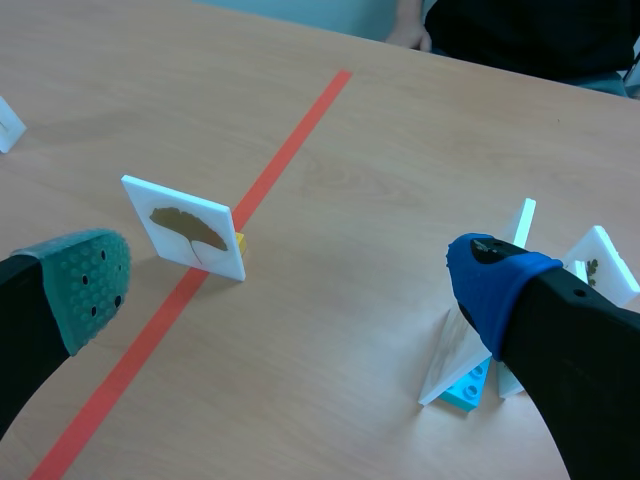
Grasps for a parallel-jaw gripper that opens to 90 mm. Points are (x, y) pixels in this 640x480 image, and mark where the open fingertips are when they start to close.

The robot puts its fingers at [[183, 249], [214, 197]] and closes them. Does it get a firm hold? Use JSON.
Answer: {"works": true}

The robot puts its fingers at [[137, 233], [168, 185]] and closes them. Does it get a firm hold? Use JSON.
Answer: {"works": true}

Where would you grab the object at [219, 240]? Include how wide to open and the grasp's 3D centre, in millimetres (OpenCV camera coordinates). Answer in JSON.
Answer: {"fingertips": [[136, 236], [177, 185]], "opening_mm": 57, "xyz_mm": [-138, -23, 318]}

